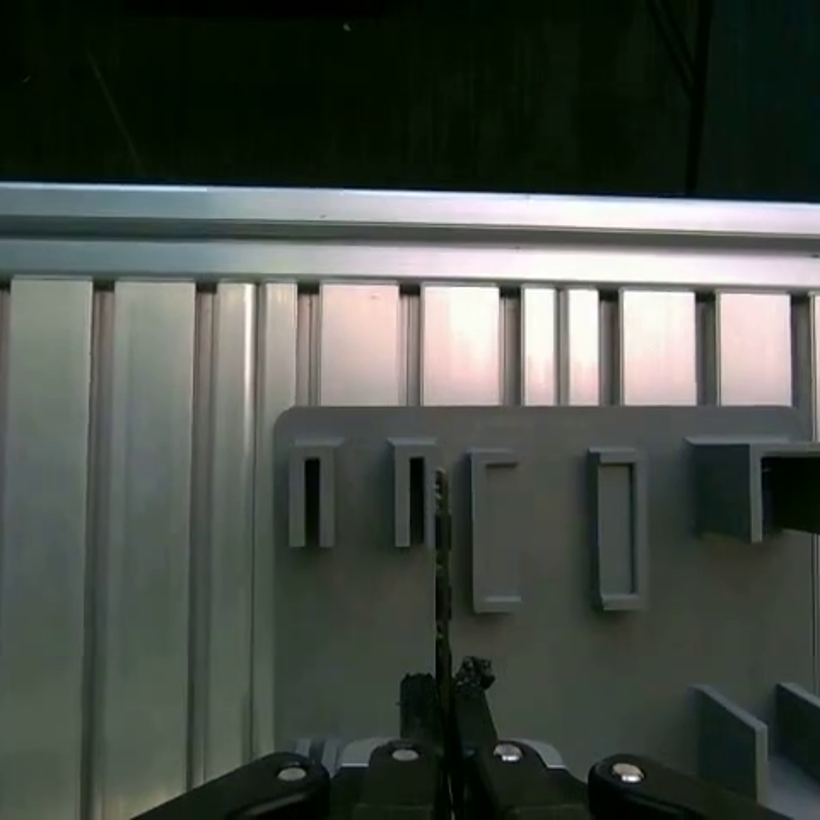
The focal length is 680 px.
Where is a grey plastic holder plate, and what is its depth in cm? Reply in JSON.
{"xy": [600, 607], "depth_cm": 25.1}
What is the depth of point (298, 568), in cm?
25.2
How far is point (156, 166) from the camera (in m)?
1.053
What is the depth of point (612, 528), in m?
0.249
